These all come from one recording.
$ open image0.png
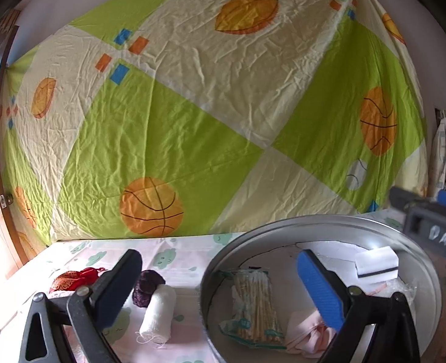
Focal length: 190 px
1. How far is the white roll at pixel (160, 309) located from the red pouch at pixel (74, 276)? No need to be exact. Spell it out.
twenty-one centimetres
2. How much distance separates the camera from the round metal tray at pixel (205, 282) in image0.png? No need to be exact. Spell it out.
seventeen centimetres
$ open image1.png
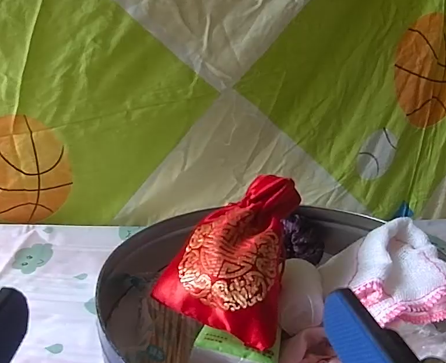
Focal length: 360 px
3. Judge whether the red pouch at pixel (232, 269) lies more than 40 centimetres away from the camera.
no
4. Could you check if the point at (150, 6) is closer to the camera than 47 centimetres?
yes
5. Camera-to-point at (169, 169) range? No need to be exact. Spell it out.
forty-two centimetres
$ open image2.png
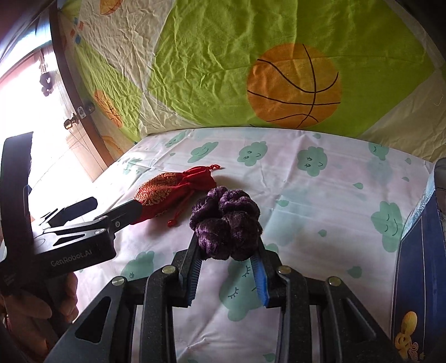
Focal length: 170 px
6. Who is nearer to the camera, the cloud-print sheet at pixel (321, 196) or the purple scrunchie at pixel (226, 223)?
the purple scrunchie
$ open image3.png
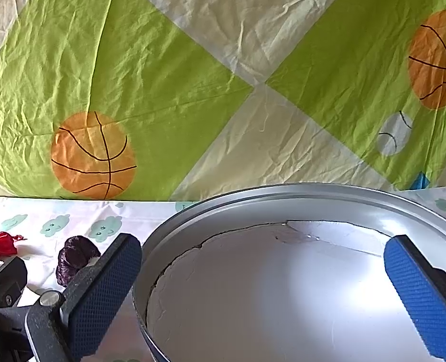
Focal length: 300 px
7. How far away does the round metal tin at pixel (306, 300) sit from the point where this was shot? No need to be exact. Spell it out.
twenty-three centimetres
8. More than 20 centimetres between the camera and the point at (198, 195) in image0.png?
yes
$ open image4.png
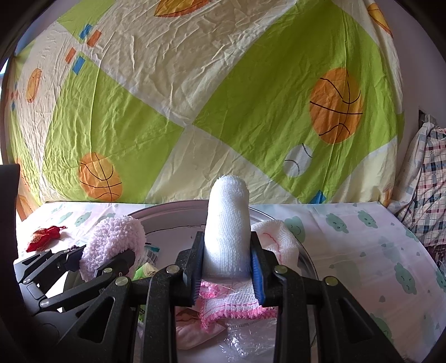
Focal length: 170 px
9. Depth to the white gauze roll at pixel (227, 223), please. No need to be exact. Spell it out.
ten centimetres
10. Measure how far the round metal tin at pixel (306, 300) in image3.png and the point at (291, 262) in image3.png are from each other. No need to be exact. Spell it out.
six centimetres
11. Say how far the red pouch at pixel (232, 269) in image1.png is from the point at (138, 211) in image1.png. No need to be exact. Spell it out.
twenty-six centimetres
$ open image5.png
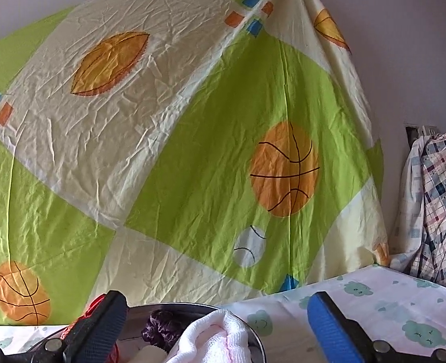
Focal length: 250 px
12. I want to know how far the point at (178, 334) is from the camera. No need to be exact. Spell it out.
twenty-six centimetres
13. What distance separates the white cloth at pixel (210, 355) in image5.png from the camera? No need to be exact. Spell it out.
seventeen centimetres
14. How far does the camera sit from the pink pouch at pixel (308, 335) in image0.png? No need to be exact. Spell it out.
eleven centimetres
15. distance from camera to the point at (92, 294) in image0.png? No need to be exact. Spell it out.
six centimetres
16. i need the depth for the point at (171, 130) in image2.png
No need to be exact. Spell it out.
forty-four centimetres
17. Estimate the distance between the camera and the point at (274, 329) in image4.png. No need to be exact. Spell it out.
eleven centimetres
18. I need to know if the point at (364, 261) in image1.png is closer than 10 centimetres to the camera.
no
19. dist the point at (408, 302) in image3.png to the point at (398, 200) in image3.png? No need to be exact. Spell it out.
twenty-one centimetres
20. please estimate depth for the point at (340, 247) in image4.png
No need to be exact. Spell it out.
twenty-three centimetres
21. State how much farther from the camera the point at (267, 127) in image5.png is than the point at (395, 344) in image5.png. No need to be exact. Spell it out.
twenty-four centimetres
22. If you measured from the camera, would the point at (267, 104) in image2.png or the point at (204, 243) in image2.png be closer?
the point at (204, 243) in image2.png
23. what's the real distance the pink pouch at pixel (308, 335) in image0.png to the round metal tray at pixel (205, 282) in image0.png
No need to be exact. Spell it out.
twelve centimetres
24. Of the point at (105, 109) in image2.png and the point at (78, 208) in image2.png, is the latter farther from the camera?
no
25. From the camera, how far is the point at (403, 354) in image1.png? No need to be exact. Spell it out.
seven centimetres
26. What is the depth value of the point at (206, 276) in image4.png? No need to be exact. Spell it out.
nine centimetres
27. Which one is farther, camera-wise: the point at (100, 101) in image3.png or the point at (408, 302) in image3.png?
the point at (100, 101) in image3.png
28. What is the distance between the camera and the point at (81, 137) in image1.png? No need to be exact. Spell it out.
thirty-seven centimetres
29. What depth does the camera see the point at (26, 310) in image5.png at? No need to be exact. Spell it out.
thirty-two centimetres
